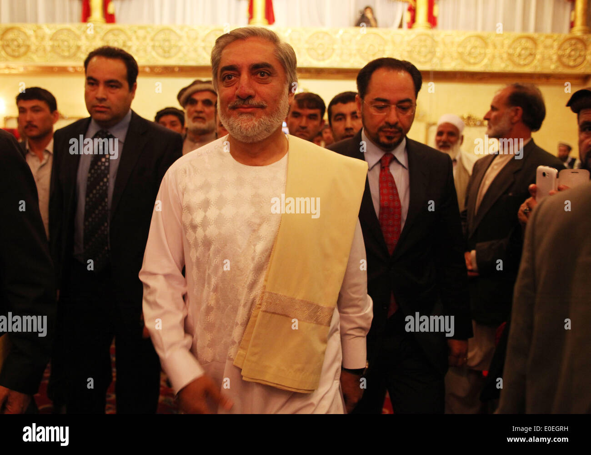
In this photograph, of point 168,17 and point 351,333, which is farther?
point 168,17

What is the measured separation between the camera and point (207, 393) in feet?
5.27

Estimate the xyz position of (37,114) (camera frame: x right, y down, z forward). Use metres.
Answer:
(-1.99, -0.87, 4.07)

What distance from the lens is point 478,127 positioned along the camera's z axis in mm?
8695

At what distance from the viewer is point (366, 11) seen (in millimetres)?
8430

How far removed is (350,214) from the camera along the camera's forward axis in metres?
1.82

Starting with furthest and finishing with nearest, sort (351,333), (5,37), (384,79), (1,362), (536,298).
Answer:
1. (5,37)
2. (384,79)
3. (351,333)
4. (1,362)
5. (536,298)

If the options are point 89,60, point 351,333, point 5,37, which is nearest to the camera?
point 351,333

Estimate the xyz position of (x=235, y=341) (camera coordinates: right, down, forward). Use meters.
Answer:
(-0.19, 0.37, 1.70)

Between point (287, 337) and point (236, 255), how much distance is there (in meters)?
0.31

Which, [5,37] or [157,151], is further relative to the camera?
[5,37]

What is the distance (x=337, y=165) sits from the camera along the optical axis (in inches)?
73.7

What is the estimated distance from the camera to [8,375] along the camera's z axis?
5.14ft

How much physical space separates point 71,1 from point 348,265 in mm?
8548

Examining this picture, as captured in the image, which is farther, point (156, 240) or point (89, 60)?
point (89, 60)

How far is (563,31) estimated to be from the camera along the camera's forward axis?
8.65 metres

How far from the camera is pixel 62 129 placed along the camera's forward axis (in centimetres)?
291

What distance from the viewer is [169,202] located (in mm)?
1777

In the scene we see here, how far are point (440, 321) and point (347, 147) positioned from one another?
933 millimetres

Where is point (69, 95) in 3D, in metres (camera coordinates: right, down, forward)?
(-3.65, -2.13, 8.49)

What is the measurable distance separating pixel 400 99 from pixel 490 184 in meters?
0.98

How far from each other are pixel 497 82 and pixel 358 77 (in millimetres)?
6966

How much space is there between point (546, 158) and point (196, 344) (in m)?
2.27
